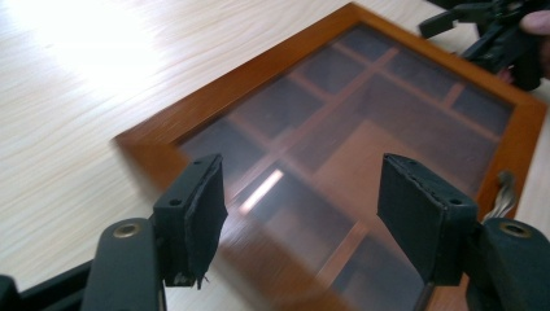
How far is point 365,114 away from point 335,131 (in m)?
0.033

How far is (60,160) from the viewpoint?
213mm

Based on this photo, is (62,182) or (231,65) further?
(231,65)

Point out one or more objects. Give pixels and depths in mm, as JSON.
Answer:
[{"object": "lid", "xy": [260, 73], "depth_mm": 217}, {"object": "metal latch", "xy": [501, 195], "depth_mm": 174}]

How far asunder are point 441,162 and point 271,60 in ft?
0.492

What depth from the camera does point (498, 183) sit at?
0.600 feet

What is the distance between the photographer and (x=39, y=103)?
239mm

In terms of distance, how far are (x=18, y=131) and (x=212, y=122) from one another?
0.165 metres

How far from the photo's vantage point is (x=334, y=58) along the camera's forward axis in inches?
9.74

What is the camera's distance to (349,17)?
11.01 inches

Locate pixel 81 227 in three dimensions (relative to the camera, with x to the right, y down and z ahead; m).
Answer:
(-0.132, 0.049, 0.189)

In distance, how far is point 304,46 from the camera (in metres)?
0.245

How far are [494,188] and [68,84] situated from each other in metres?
0.350

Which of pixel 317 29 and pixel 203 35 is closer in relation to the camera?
pixel 317 29

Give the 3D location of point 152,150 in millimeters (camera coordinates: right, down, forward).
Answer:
(-72, -3, 165)

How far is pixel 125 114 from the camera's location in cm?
24.4

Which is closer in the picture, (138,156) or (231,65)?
(138,156)

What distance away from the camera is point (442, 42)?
1.288ft
